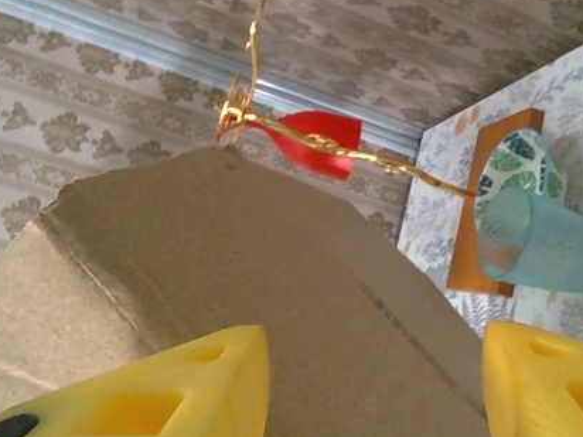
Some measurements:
To measure how far the teal cup is from the gripper, holding the tape's zero end at the gripper, which way would the tape run as seen from the camera, right or left? right
Would at least one of these be false in the camera view: 'the teal cup is right of the gripper', 'the gripper is left of the teal cup'? no
